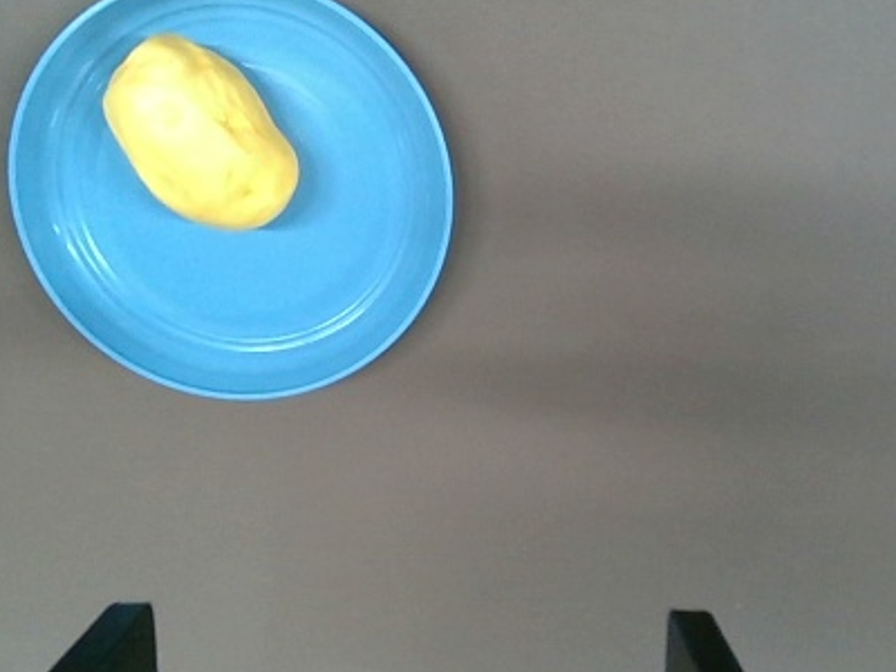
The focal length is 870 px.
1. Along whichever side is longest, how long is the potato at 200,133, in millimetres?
88 mm
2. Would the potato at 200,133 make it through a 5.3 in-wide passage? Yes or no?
yes
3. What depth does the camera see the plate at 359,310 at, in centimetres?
43.0 cm
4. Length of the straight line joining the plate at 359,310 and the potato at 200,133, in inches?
4.6 in
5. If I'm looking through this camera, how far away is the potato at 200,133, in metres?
0.359 m
